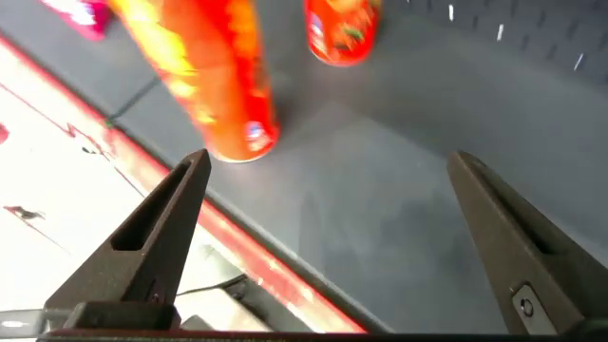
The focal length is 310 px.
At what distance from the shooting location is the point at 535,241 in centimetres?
8.3

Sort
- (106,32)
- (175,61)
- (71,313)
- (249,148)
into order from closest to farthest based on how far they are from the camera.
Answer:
(71,313)
(175,61)
(249,148)
(106,32)

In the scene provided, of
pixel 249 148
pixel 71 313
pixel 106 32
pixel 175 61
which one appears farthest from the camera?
pixel 106 32

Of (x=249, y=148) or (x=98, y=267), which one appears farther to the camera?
(x=249, y=148)

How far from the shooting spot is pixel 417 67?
1.023 ft

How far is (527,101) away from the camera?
29.0 cm

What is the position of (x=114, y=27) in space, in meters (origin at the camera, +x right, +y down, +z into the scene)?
(-0.228, -0.174, 0.372)

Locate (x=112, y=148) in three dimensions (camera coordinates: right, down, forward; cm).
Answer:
(-19.5, -2.3, 31.6)

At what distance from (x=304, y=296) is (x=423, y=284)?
8.8cm

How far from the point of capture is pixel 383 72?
0.311 metres

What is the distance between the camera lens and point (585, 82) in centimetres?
29.2

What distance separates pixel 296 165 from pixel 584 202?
23.2 cm

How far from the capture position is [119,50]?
0.354 m

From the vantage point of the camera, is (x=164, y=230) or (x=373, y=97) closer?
(x=164, y=230)

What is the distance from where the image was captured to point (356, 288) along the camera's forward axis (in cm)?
22.5

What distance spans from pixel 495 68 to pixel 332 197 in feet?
0.708

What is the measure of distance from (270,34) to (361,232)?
243mm

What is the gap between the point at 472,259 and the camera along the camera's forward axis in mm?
229

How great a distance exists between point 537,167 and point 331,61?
209 mm

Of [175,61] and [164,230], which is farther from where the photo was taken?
[175,61]

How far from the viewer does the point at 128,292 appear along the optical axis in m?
0.067

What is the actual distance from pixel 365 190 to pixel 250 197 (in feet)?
0.316

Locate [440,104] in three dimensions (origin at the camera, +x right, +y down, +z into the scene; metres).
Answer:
(0.129, -0.063, 0.292)
